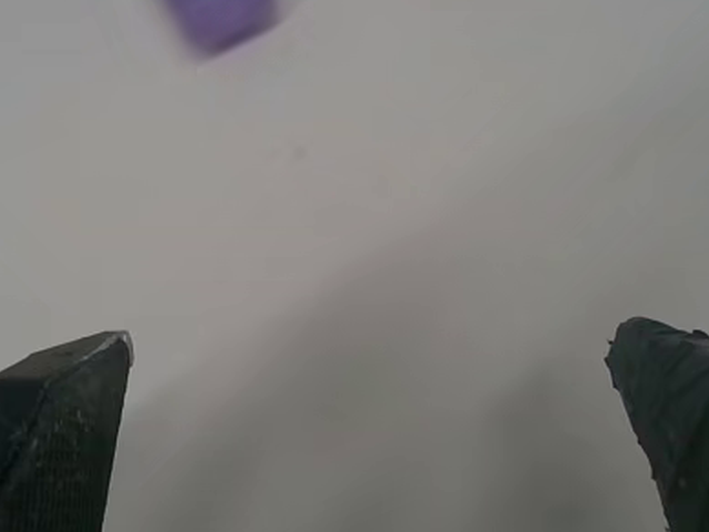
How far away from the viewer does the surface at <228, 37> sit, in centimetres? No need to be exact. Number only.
19
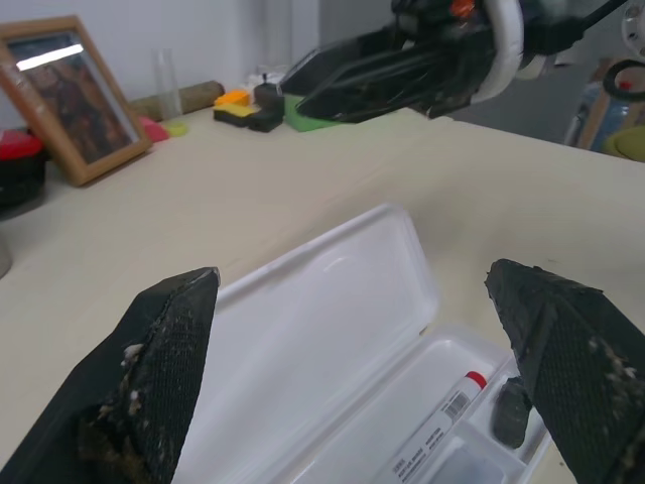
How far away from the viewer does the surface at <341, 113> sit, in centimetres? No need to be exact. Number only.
20
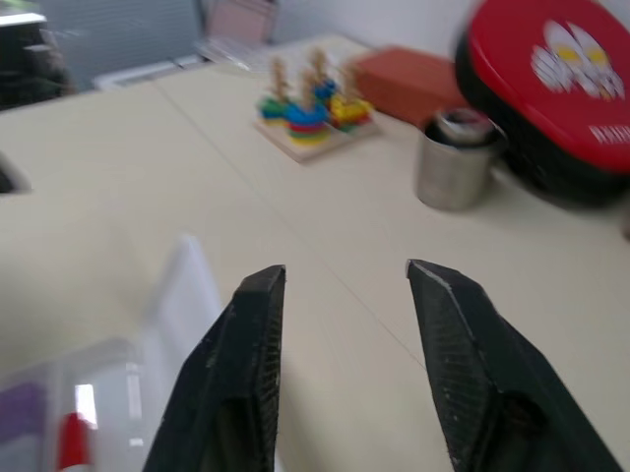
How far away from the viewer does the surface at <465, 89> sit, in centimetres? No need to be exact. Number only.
42
